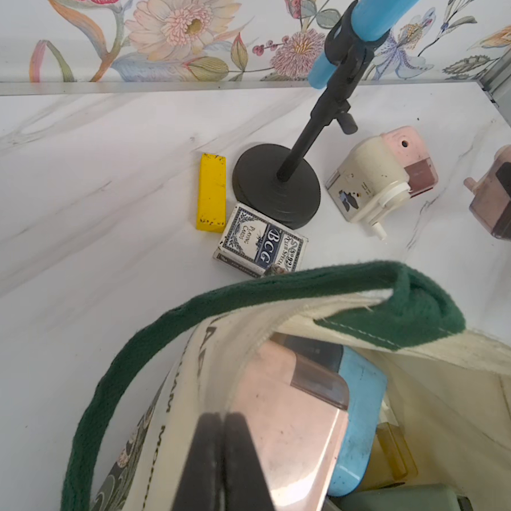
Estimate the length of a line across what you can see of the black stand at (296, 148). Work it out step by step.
Real span: about 18.9 cm
Opposite edges: (262, 213), (356, 35)
Span in pixels = sqrt((356 - 262)^2 + (213 - 35)^2) = 201 px
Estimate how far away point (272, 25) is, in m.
0.51
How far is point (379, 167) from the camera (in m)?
0.43
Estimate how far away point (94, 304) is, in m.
0.35
